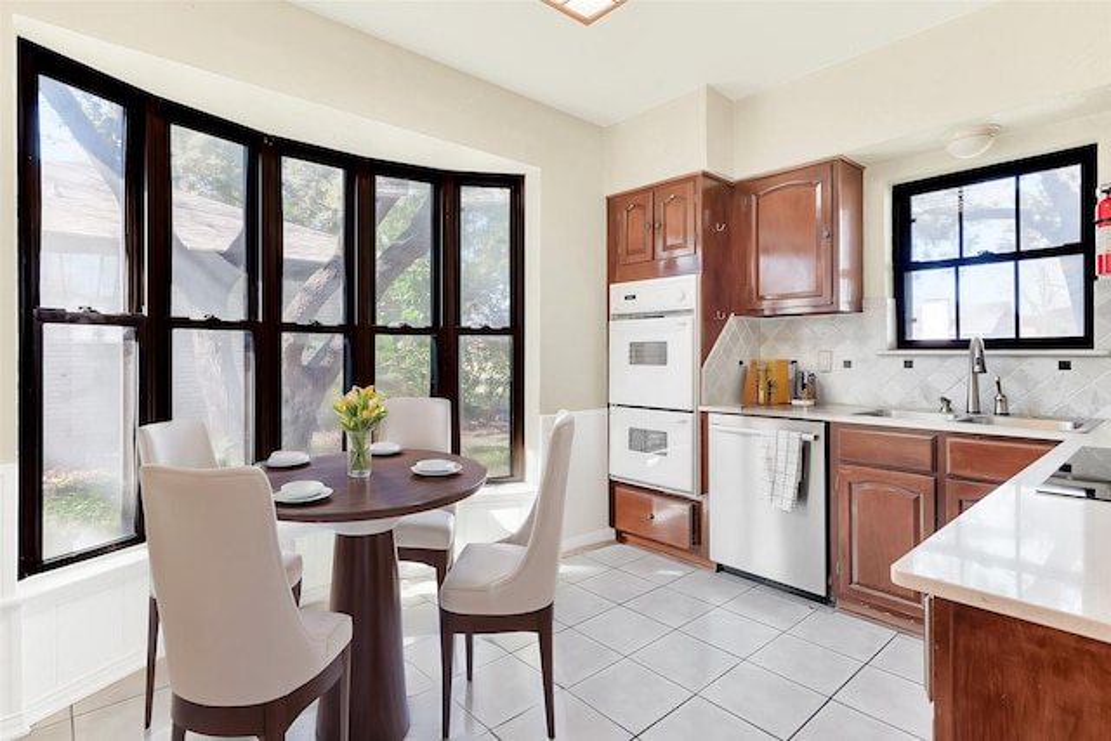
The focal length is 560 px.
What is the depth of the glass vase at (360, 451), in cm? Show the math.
Endpoints: (358, 430), (359, 477)
Physical size ~ 17.2 cm
Apparent size = sqrt((359 - 358)**2 + (477 - 430)**2) = 47 px
Distance from the camera = focal length * physical size / apparent size = 560 * 17.2 / 47 = 204.9 cm
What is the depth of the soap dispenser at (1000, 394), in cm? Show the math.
Endpoints: (1000, 376), (1000, 415)
Physical size ~ 19.0 cm
Apparent size = 415 - 376 = 39 px
Distance from the camera = focal length * physical size / apparent size = 560 * 19.0 / 39 = 272.8 cm
